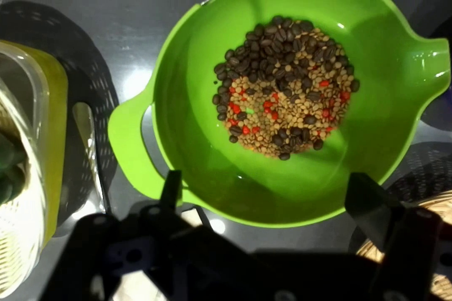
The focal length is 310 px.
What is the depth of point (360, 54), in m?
0.247
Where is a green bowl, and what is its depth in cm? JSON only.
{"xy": [192, 100], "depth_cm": 28.3}
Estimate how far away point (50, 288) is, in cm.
7.8
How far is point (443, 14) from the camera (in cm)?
26.4
